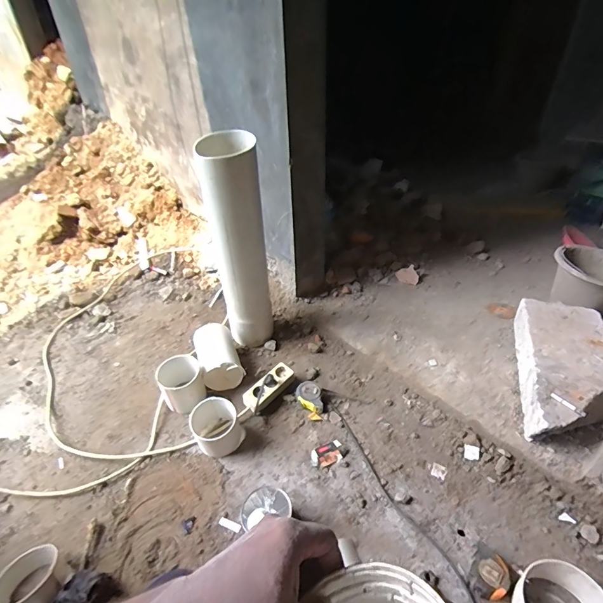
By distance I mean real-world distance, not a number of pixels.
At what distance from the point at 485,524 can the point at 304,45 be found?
3.889ft

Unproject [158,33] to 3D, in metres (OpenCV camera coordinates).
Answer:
(-0.479, -0.895, 1.268)

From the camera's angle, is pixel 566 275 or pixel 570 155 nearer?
pixel 566 275

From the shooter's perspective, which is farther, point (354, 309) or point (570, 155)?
point (570, 155)

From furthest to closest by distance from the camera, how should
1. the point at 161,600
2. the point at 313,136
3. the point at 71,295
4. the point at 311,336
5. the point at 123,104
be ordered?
1. the point at 123,104
2. the point at 71,295
3. the point at 311,336
4. the point at 313,136
5. the point at 161,600

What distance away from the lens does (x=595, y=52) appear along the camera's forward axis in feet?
5.864

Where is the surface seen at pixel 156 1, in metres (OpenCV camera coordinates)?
(-0.461, -0.953, 1.204)

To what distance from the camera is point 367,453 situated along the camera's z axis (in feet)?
3.145

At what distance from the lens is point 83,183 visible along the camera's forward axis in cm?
175.1

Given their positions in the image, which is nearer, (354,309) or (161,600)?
(161,600)

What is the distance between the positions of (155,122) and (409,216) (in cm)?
120.7

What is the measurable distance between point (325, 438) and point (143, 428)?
497mm

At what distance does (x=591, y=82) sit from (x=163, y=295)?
2.243 metres

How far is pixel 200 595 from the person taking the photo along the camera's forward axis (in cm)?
25.9

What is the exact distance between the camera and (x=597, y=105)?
1.860m

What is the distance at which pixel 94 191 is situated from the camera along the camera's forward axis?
1.752 m

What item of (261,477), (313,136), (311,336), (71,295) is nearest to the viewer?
(261,477)

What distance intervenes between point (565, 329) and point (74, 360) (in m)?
1.477

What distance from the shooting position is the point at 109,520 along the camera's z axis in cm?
84.0

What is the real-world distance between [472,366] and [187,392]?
0.797 meters

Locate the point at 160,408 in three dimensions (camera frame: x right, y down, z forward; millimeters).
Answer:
(-399, 304, 1076)

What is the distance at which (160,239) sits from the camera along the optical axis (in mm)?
1772

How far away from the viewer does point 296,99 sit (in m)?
1.006
